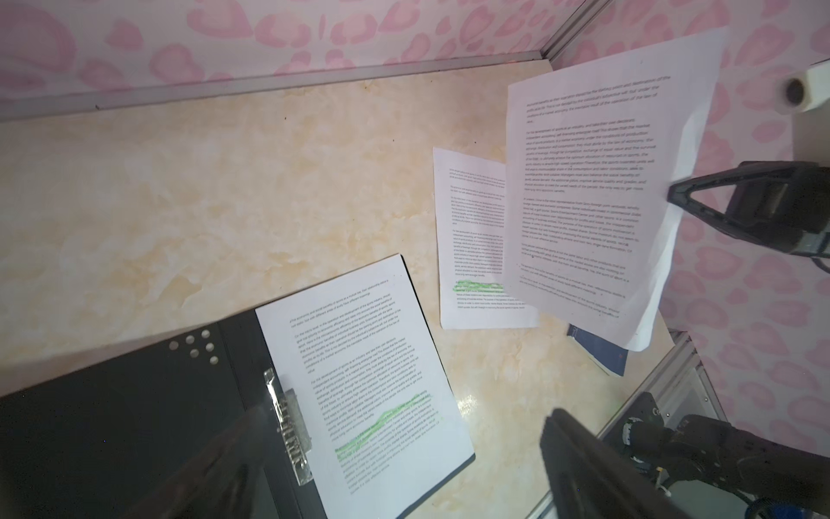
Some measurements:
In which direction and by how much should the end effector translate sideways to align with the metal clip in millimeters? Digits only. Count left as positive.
+134

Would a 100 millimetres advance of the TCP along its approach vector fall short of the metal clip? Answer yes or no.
yes

